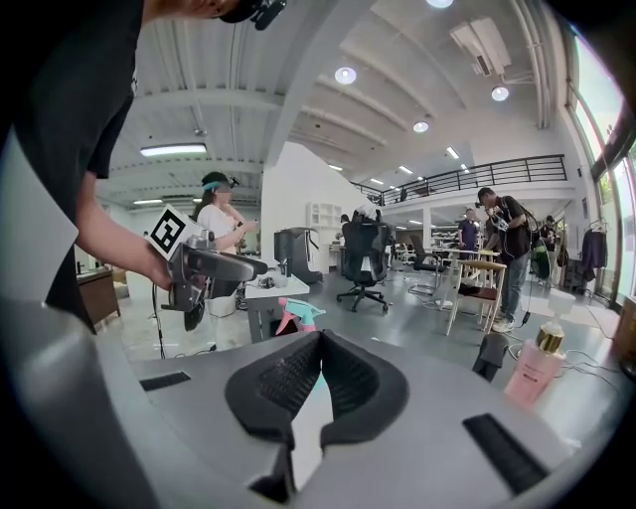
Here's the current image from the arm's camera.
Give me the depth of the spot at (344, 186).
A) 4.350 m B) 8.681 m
A
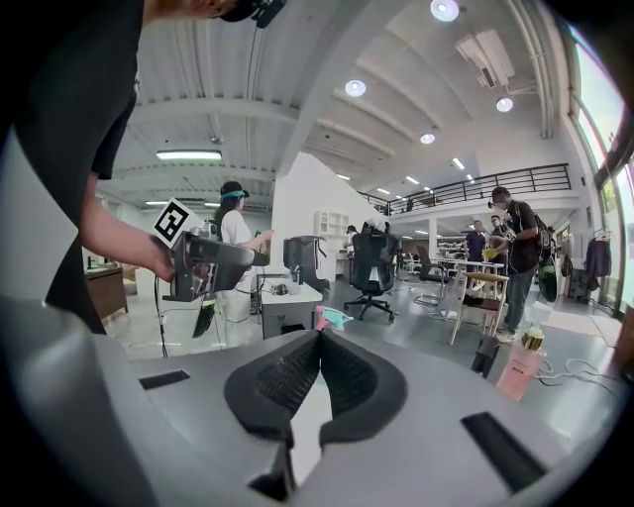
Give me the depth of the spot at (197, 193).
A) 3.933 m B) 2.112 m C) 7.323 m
A
